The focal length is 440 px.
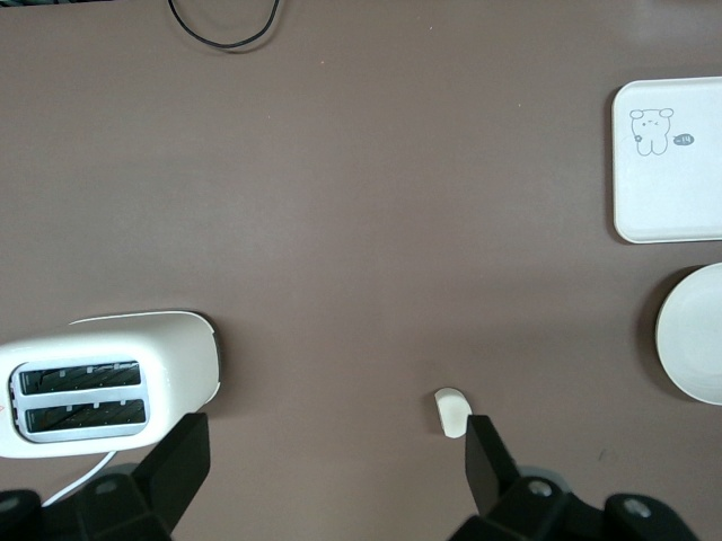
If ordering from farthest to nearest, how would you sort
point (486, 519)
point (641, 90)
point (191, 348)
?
point (641, 90)
point (191, 348)
point (486, 519)

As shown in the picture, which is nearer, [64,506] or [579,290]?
[64,506]

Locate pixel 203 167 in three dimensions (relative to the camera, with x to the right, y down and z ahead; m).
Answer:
(-0.223, -0.150, 0.605)

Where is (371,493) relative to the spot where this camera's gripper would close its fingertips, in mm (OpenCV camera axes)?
(21, 254, 467)

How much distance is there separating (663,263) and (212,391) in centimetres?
65.3

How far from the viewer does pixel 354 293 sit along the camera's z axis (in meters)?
0.614

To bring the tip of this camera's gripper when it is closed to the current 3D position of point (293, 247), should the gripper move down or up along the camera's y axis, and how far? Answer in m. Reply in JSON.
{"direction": "up", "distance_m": 0.101}

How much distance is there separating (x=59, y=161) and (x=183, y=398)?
0.387 m

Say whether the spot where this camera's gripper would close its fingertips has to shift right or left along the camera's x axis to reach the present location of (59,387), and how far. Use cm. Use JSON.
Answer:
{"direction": "left", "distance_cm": 33.5}

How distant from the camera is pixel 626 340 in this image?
619 millimetres

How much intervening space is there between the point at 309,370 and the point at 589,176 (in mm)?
477

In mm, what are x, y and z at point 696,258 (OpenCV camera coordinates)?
(469, -24, 611)

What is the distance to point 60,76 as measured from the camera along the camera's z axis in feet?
1.958

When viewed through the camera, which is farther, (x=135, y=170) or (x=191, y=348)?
(x=135, y=170)

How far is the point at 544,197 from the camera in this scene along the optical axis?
23.89 inches

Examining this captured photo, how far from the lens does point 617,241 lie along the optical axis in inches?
24.02

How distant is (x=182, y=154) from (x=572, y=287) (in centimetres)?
57.7

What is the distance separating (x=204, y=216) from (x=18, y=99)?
30.1 cm

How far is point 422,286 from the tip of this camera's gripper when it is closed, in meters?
0.461

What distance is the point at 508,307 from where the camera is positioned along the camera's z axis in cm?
61.6

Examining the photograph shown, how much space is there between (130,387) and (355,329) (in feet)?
0.940

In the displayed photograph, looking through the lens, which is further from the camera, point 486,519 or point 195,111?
point 195,111

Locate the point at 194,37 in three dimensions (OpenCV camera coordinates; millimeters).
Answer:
(-233, -326, 593)

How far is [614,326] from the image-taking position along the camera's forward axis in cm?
61.7

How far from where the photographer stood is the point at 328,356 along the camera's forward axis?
620mm

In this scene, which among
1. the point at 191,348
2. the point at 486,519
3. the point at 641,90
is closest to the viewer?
the point at 486,519

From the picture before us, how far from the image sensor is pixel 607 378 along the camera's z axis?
622 millimetres
